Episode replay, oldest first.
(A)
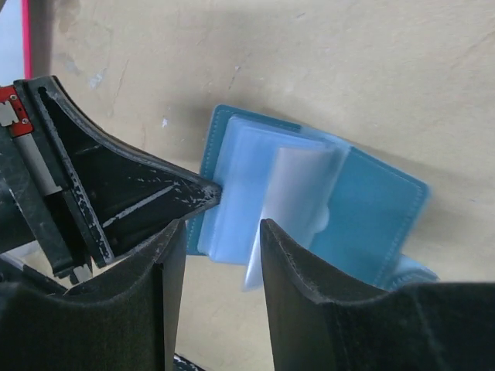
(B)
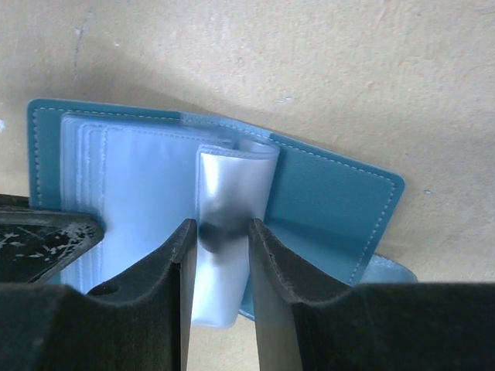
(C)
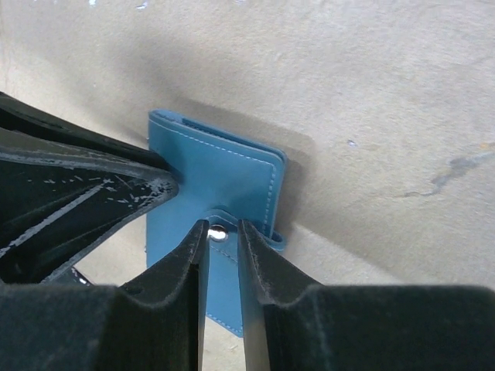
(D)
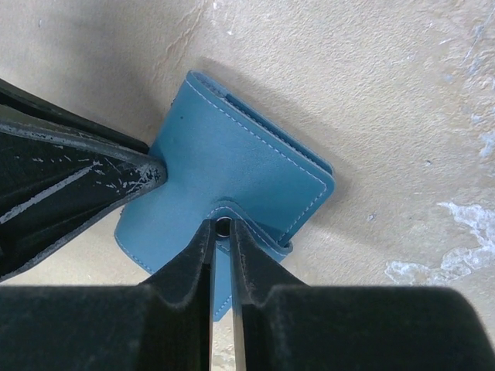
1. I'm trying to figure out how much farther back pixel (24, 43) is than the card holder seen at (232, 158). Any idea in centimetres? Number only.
3.1
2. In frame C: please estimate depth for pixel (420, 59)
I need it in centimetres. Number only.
11.2
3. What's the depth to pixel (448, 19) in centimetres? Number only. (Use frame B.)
12.2
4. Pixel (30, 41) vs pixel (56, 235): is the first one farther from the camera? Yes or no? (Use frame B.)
yes
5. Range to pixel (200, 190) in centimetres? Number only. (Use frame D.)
15.4
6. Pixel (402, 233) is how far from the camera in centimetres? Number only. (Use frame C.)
13.5
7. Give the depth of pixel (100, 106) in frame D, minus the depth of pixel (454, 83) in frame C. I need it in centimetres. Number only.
6.3
